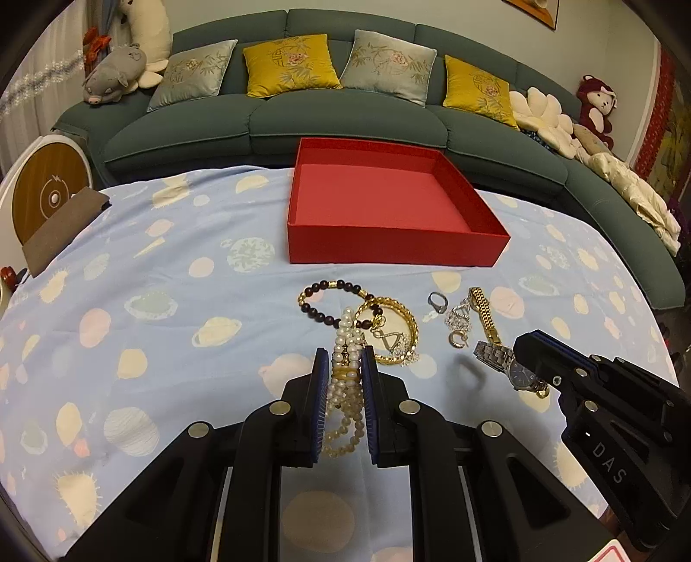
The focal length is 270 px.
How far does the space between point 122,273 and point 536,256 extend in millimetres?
548

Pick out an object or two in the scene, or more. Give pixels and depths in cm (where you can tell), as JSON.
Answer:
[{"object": "pale blue planet-print cloth", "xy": [151, 311], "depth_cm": 20.7}, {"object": "pearl bracelet", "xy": [346, 375]}, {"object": "open red box", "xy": [389, 207], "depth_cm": 34.7}, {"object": "silver wristwatch", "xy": [505, 365], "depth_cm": 15.7}]

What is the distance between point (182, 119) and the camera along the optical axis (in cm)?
70.8

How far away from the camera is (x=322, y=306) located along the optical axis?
0.234 meters

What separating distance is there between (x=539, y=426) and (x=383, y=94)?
1301mm

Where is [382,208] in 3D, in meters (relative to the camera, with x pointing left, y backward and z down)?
(-0.047, -0.344, -0.110)

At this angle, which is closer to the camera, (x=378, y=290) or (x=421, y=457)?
(x=421, y=457)

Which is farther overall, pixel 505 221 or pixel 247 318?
pixel 505 221

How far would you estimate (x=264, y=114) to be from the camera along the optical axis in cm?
74.1

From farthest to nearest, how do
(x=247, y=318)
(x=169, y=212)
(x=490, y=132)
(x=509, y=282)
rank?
(x=490, y=132) → (x=169, y=212) → (x=509, y=282) → (x=247, y=318)

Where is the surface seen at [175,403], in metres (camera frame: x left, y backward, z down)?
(0.130, -0.159, 0.086)

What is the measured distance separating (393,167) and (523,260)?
0.861ft

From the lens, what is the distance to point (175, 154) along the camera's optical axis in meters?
0.743

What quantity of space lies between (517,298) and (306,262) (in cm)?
24.0

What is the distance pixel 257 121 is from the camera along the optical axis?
2.427 feet

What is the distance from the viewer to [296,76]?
2.848 feet

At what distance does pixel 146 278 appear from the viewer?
0.227 metres

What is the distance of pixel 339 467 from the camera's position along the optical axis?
151 millimetres
